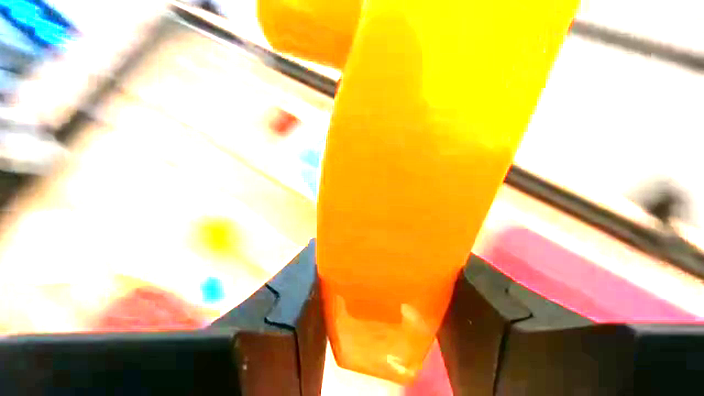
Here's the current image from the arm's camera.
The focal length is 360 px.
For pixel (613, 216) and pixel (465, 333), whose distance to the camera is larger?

pixel (613, 216)

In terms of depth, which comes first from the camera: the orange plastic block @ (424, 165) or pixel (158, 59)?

orange plastic block @ (424, 165)

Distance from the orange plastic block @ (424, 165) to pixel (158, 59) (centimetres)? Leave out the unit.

62.9

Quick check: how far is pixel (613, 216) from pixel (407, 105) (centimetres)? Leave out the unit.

37.0

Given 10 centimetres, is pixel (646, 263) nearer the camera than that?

No.

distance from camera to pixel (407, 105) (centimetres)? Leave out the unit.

6.8

